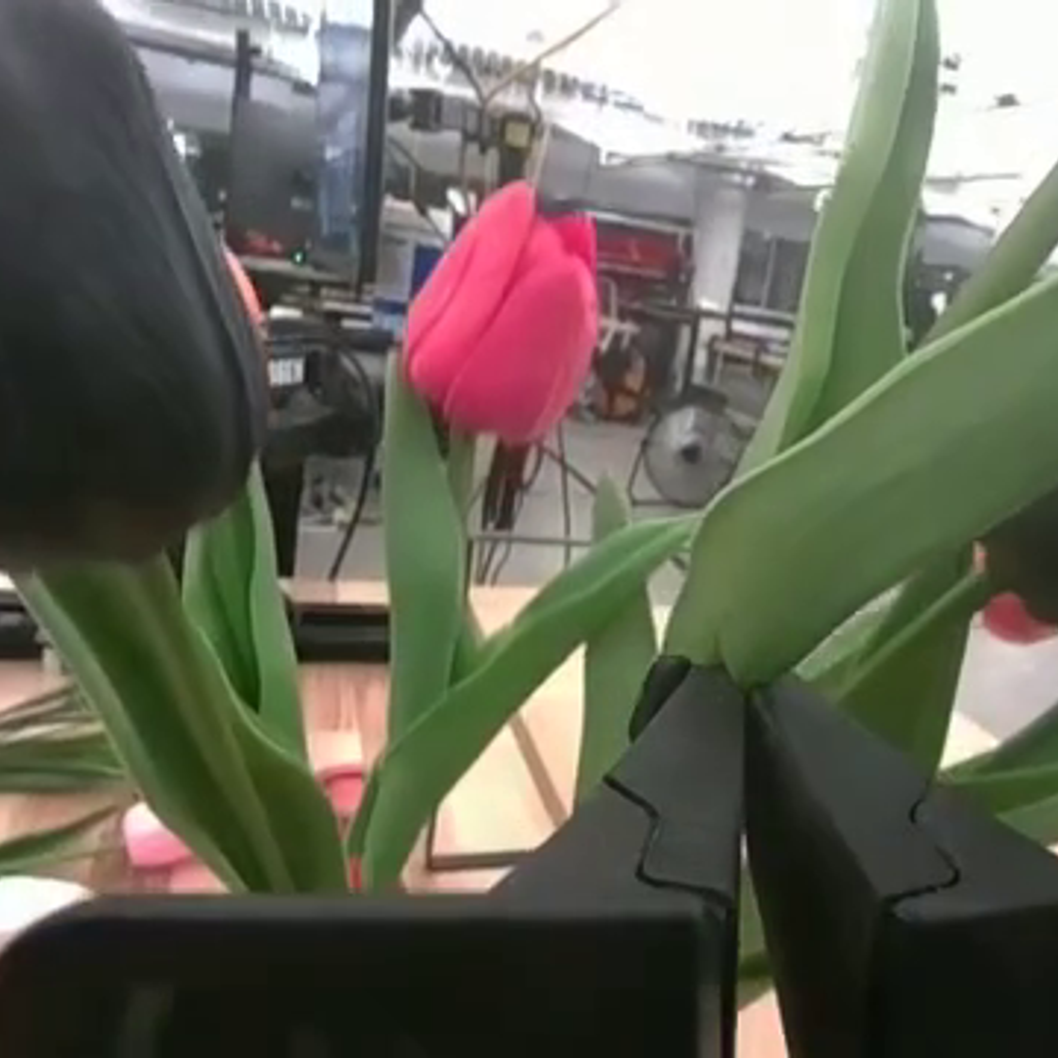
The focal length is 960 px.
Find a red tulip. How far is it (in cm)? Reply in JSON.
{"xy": [504, 310], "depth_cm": 17.8}
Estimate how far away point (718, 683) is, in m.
0.098
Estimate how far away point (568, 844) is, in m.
0.065
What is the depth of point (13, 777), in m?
0.493
